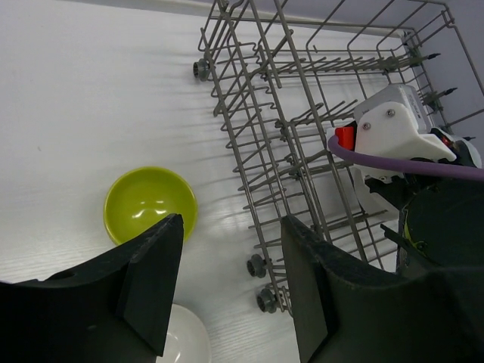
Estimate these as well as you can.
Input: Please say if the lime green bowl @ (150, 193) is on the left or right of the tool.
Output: Looks like left.
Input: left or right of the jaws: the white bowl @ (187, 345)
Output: The white bowl @ (187, 345)? left.
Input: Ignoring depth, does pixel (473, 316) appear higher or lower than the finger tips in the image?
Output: Pixel (473, 316) is lower in the image.
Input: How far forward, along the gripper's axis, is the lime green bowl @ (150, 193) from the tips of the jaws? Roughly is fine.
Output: About 159mm, forward only.
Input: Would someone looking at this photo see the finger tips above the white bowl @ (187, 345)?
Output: Yes.
